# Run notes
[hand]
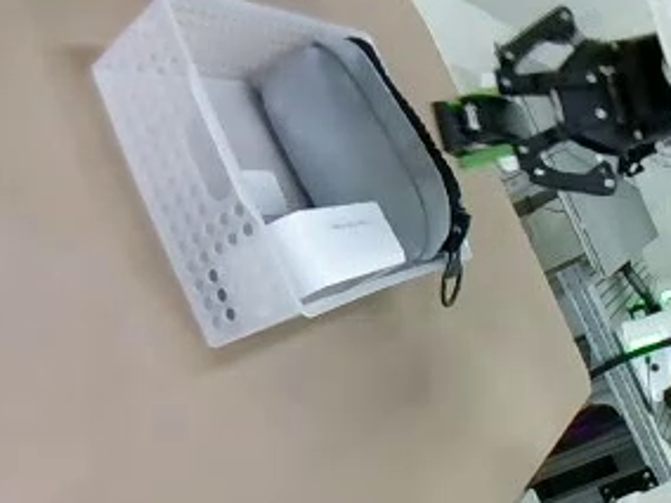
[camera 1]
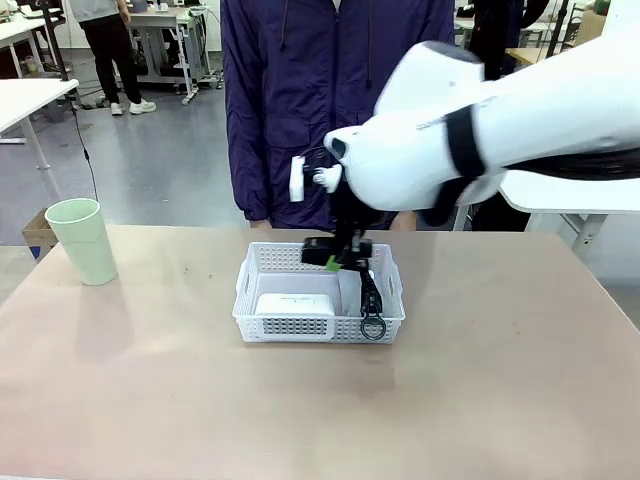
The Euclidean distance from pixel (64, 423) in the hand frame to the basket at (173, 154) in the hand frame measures 0.17 metres.
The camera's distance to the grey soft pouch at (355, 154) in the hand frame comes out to 0.65 metres.
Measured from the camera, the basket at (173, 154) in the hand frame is 0.49 metres away.
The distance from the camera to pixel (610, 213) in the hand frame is 2.23 metres.
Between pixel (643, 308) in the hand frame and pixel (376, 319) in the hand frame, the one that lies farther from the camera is pixel (643, 308) in the hand frame.
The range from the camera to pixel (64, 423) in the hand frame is 0.39 metres.
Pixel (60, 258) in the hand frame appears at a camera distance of 0.43 metres.
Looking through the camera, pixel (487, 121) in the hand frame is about 0.55 metres away.
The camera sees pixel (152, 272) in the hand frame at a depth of 0.49 metres.
